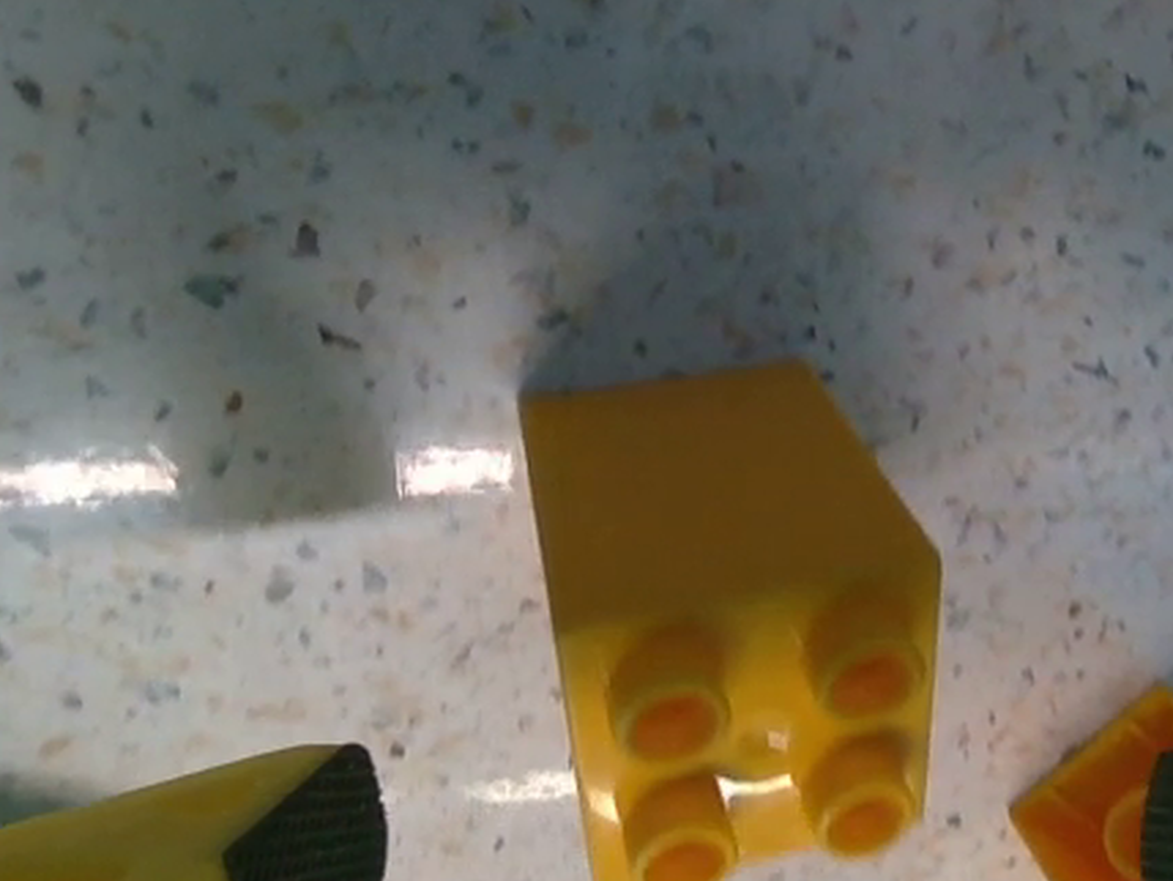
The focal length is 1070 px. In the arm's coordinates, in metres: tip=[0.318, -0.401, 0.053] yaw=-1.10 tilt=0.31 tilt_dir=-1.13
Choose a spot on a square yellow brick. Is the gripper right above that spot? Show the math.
Square yellow brick: pixel (742, 622)
Spot straight below the gripper: (760, 802)
Error right in the picture ≈ -0.001 m
Error up in the picture ≈ 0.020 m
Picture right, in the arm's axes = (cos(yaw), sin(yaw)) = (cos(-1.10), sin(-1.10)) = (0.454, -0.891)
Picture up, in the arm's axes = (-sin(yaw), cos(yaw)) = (0.891, 0.454)
Move = error right × picture right + error up × picture up = -0.001 × (0.454, -0.891) + 0.020 × (0.891, 0.454) = (0.017, 0.010) m
Target = tip + move = (0.318, -0.401) + (0.017, 0.010) = (0.335, -0.391) m
Distance to move = √(0.017² + 0.010²) = 0.01972 m
Lined up (within 0.02 m)? 0.01972 < 0.02, so yes
